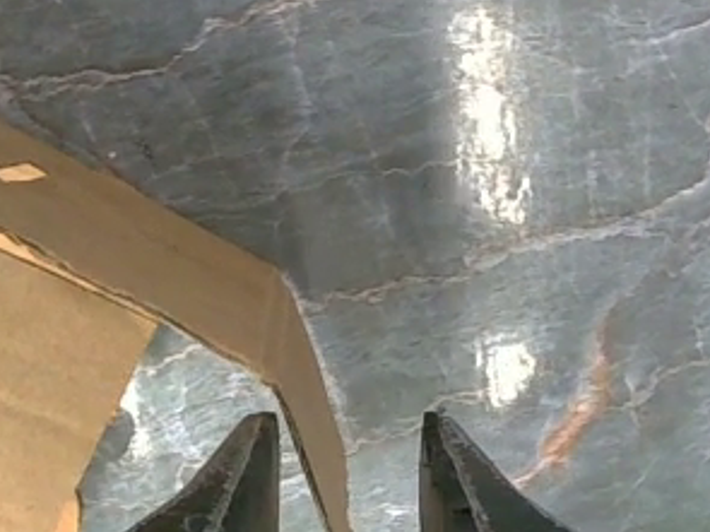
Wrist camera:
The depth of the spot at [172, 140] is 21.6 centimetres.
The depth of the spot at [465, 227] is 22.0 centimetres.
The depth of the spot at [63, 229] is 14.9 centimetres.
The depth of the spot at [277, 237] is 22.2 centimetres.
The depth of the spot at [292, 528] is 24.4 centimetres.
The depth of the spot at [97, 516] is 24.5 centimetres.
